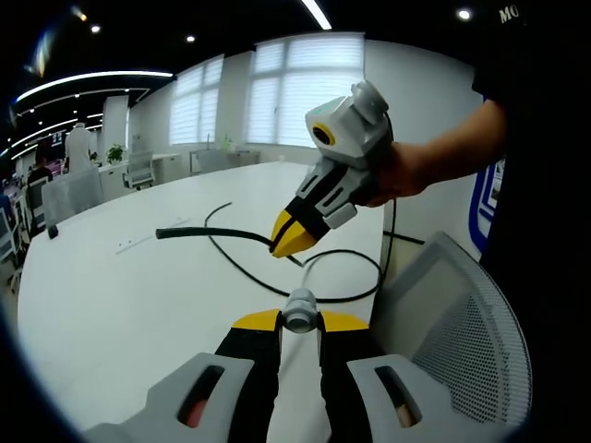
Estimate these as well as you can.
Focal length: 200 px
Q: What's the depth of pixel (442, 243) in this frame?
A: 9.8in or so.
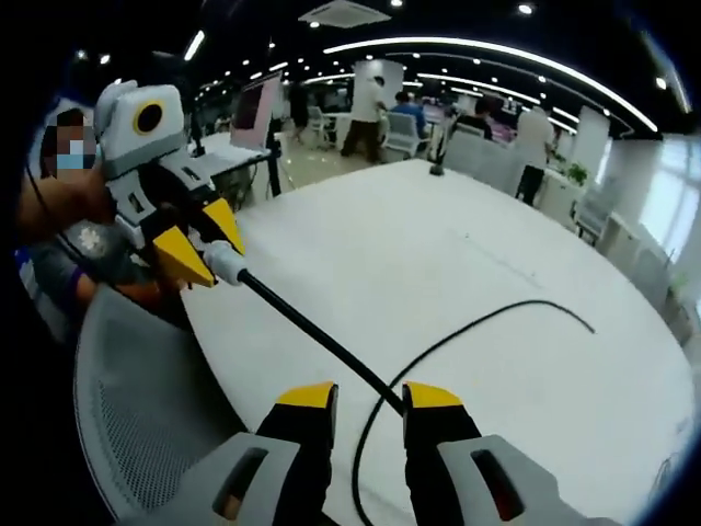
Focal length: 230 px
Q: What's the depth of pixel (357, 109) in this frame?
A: 112.9in or so.
